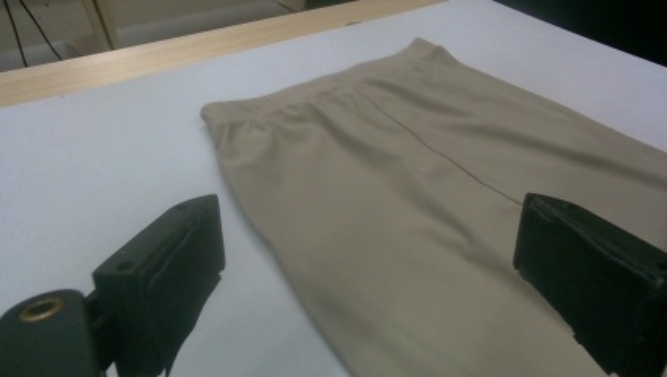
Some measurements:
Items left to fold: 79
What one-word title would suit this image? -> Garment
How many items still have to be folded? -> 79 items
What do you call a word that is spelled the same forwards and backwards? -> It is called a palindrome.
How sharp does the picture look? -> It looks rather soft and slightly grainy, without much crisp detail.
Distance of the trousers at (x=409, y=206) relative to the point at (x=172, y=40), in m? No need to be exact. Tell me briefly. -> distance from the point at (x=172, y=40) to the trousers at (x=409, y=206) is roughly 0.34 meters
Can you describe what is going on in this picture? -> A beige garment with a gathered waistband lies spread out on a white surface with a light wooden edge behind it. Two dark gripper fingers reach in from the lower left and right. The garment is not being held and runs out of the frame.
